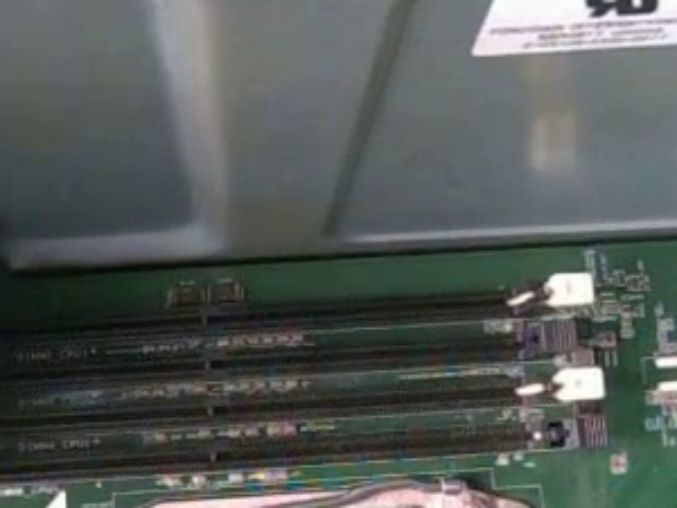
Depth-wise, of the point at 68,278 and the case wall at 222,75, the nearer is the case wall at 222,75.
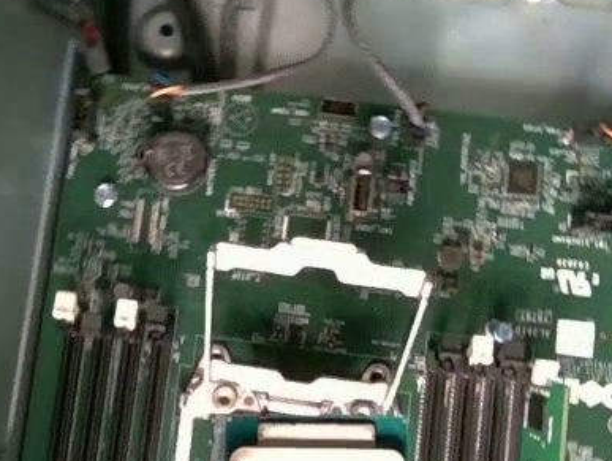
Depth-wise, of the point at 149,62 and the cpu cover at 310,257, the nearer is the cpu cover at 310,257.
